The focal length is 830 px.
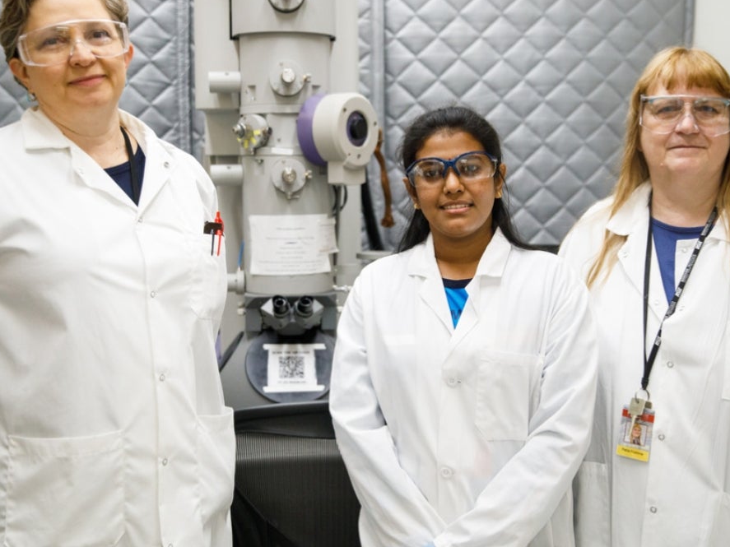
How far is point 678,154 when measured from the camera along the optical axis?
141cm

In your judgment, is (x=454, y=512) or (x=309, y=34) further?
(x=309, y=34)

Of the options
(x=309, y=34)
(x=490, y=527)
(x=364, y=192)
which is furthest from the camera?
(x=364, y=192)

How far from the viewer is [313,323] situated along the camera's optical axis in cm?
195

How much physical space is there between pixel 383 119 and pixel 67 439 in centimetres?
176

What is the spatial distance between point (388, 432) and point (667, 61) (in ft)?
2.62

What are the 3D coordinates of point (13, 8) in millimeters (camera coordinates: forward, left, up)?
(1270, 544, 410)

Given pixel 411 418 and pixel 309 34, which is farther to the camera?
pixel 309 34

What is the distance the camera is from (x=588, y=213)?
5.27ft

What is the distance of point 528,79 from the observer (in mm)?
2771

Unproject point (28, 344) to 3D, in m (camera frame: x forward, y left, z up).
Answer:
(1.23, 0.50, -0.11)

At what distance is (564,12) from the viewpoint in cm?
276

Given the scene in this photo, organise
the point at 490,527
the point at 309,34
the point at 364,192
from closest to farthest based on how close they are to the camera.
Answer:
the point at 490,527 < the point at 309,34 < the point at 364,192

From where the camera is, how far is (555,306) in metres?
1.36

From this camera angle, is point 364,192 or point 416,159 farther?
point 364,192

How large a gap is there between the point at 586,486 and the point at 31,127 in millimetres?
1095

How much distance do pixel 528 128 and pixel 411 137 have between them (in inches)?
57.0

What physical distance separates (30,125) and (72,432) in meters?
0.49

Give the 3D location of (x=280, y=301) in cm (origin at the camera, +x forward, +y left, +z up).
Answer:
(193, 20, -7)

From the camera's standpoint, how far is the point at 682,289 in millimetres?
1402

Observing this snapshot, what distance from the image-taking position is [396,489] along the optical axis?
1301mm

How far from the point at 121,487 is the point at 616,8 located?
2297 millimetres

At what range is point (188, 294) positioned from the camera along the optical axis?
1324 millimetres
